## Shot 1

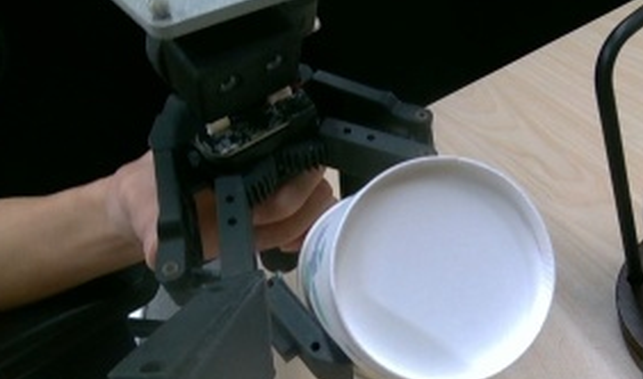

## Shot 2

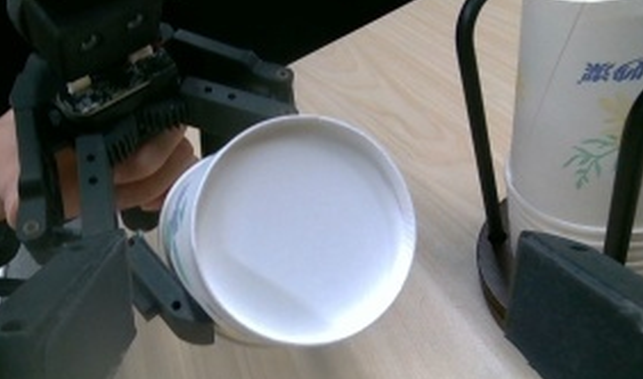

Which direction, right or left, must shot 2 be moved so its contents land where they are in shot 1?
right
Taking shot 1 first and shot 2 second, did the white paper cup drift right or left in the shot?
left
